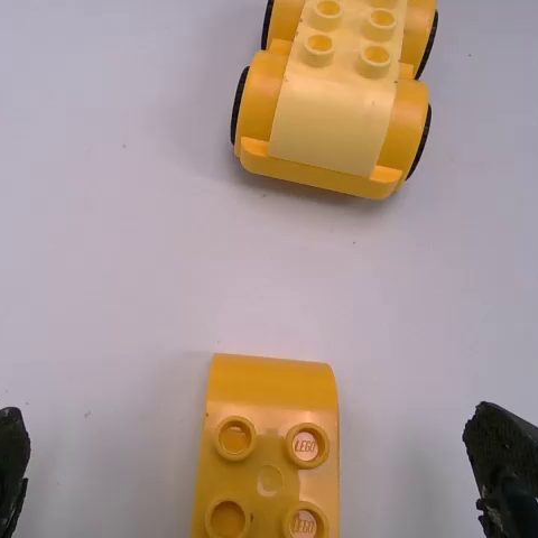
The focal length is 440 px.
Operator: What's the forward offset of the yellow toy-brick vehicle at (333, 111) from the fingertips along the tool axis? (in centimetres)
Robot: 5.8
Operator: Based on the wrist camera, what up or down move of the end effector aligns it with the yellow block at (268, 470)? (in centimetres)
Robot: down by 0.6
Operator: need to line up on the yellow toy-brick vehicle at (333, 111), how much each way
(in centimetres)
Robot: right by 2.6, up by 6.0
